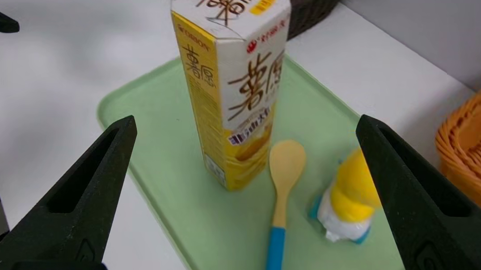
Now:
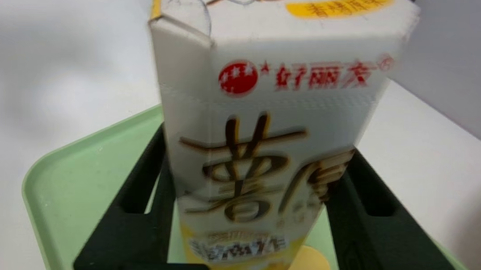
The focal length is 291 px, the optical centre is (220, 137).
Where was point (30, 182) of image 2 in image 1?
[100, 112]
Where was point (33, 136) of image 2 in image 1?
[94, 83]
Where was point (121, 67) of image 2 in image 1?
[149, 28]
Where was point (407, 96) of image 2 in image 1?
[379, 34]
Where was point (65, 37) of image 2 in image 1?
[103, 8]
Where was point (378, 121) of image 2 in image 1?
[352, 55]
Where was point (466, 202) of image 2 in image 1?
[412, 109]
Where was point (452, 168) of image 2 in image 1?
[406, 86]
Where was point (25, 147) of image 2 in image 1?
[91, 91]
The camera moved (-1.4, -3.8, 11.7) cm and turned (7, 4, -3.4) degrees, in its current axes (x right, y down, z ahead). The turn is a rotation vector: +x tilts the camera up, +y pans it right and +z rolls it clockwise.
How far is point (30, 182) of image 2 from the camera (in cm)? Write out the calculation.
Same point in image 1: (100, 112)
Lens distortion: small
With the camera's turn undone = (100, 112) rotated by (-7, -4, 3.4) degrees = (77, 140)
Disparity in x = 77 - 30 = 47 px
Pixels from centre = 77 - 220 = -143 px
Depth = (focal length * move right - pixels from centre * move ahead) / disparity = (291 * (-1.4) - (-143) * 11.7) / 47 = (-407.4 - (-1673.1)) / 47 = 1265.7 / 47 = 26.9 cm
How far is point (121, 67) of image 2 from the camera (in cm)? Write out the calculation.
Same point in image 1: (149, 28)
Lens distortion: small
With the camera's turn undone = (149, 28) rotated by (-7, -4, 3.4) degrees = (136, 61)
Disparity in x = 136 - 121 = 15 px
Pixels from centre = 136 - 220 = -84 px
Depth = (focal length * move right - pixels from centre * move ahead) / disparity = (291 * (-1.4) - (-84) * 11.7) / 15 = (-407.4 - (-982.8)) / 15 = 575.4 / 15 = 38.4 cm
